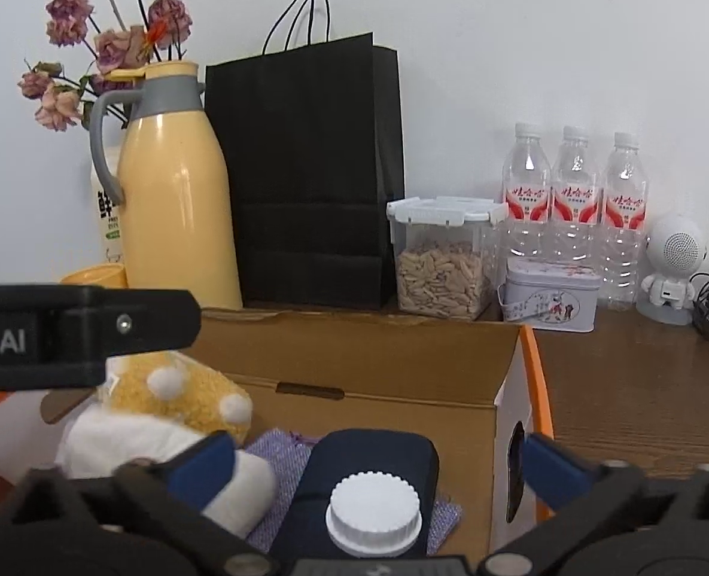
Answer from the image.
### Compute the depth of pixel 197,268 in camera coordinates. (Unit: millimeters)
I'd say 477 millimeters.

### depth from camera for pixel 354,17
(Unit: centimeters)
Estimated at 55 centimeters.

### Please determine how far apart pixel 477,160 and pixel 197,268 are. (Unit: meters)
They're about 0.38 meters apart.

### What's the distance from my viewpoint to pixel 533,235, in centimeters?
Maybe 51 centimeters.

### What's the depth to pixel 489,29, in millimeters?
Close to 496 millimeters.

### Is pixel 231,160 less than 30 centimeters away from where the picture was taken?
nope

